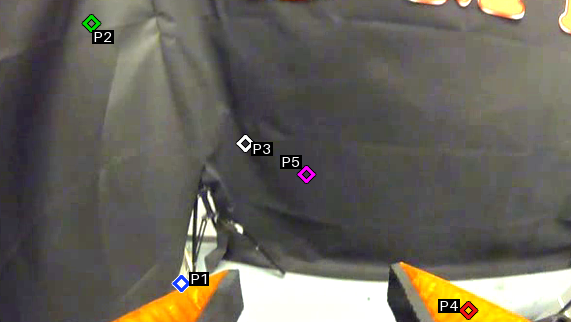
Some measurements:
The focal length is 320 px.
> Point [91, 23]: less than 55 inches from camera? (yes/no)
yes
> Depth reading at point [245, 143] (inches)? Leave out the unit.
37.6
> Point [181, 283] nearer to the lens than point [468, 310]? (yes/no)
no
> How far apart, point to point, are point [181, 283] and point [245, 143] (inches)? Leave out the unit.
22.0
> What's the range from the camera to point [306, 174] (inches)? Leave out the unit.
36.6
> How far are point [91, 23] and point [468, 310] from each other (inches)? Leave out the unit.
32.7
